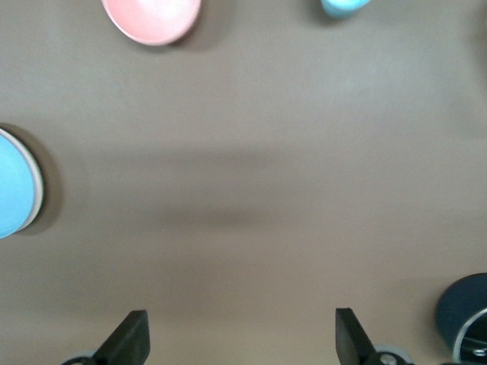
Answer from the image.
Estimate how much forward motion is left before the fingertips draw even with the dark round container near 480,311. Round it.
27 cm along the approach axis.
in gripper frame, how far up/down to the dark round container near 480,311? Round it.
It's 14 cm down.
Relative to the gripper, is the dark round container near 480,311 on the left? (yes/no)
no
